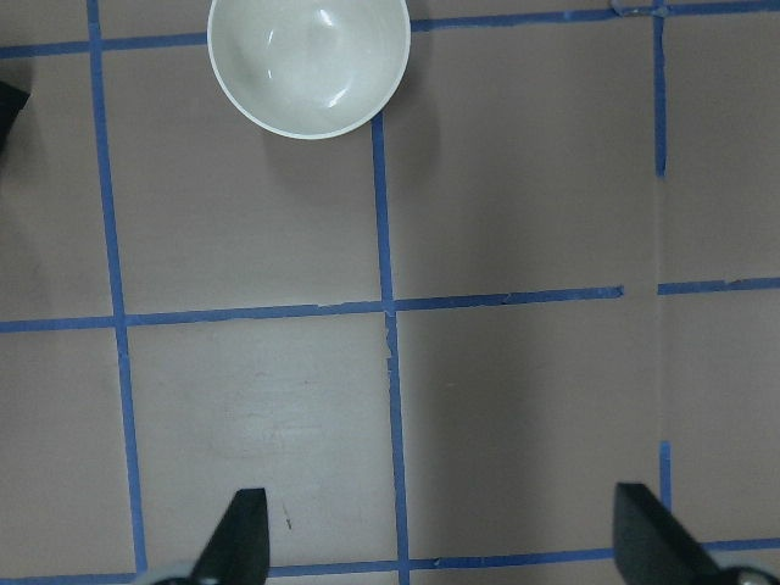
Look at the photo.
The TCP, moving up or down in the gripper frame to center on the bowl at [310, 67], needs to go 21.2 centimeters up.
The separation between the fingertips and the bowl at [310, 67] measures 41.0 centimeters.
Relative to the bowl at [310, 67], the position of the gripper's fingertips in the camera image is lower.
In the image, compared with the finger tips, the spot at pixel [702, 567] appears lower.
